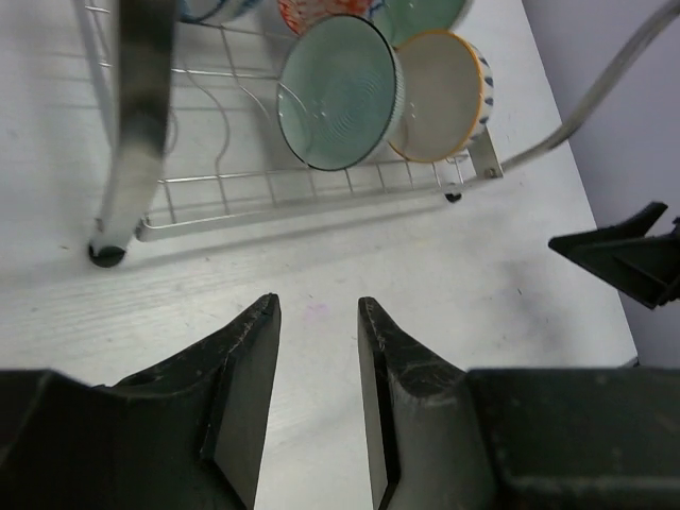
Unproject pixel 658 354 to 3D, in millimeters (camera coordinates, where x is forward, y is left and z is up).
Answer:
(687, -543, -159)

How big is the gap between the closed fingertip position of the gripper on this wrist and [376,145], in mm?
178

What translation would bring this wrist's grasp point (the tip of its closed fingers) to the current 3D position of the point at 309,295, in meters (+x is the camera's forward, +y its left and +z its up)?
(0.215, 0.014, -0.015)

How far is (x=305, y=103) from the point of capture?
34.2 cm

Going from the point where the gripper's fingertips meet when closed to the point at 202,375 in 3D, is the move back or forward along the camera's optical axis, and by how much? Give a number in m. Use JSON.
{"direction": "back", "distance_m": 0.072}

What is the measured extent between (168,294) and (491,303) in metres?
0.37

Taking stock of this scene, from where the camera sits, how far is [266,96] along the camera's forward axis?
38.8 cm

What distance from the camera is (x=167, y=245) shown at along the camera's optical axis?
30.8cm

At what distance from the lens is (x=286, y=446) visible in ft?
1.06

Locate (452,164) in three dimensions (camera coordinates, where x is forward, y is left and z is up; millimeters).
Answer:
(518, -150, 118)

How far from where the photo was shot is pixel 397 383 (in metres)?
0.07

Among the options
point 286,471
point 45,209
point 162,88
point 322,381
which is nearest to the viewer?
point 162,88

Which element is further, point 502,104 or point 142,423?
point 502,104

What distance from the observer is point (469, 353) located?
0.46 metres

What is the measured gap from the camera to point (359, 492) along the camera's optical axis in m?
0.35

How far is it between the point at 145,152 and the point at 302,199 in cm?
22.1

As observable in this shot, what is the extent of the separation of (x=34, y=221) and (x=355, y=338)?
0.26 m

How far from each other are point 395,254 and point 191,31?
0.917 feet

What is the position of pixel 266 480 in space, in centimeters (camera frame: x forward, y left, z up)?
(30.8, 4.9, -16.5)

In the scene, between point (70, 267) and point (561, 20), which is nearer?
point (70, 267)

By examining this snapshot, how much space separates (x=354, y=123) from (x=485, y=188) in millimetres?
300

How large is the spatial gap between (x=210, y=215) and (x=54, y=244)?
0.11 m

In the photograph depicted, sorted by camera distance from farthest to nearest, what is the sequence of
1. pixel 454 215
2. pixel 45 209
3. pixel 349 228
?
pixel 454 215 → pixel 349 228 → pixel 45 209

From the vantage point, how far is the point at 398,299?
0.42 m

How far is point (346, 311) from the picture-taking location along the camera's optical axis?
15.05 inches

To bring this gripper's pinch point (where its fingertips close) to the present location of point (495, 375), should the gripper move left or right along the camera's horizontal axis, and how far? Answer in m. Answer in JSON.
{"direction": "right", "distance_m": 0.019}

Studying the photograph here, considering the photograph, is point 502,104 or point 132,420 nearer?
point 132,420
